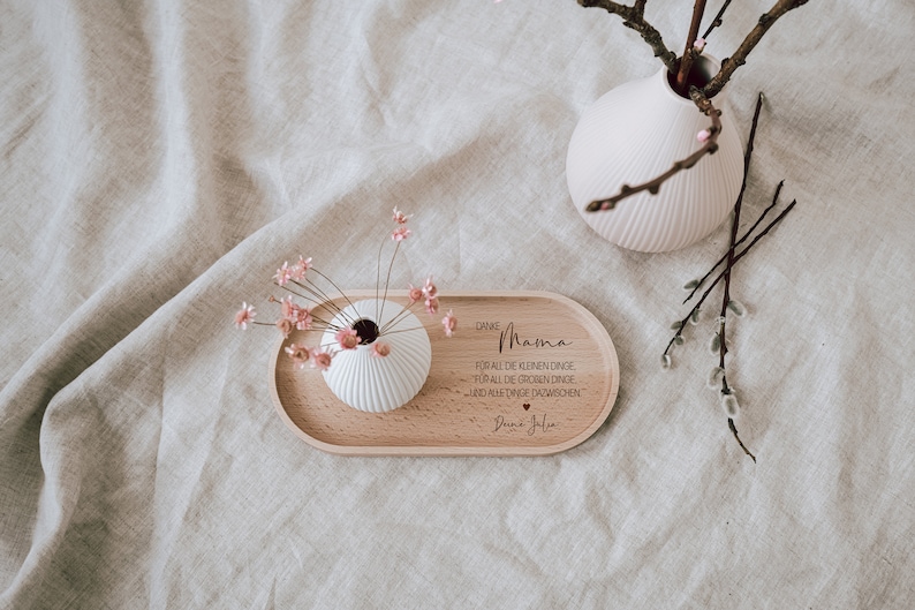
the oval beech tray near (x=470, y=384) overall length - 27 centimeters.
longest side of the pussy willow branch near (x=728, y=272) - 28 centimeters.
the oval beech tray near (x=470, y=384) span across - 13 centimeters.
the oval beech tray near (x=470, y=384) depth estimate - 67 centimeters.
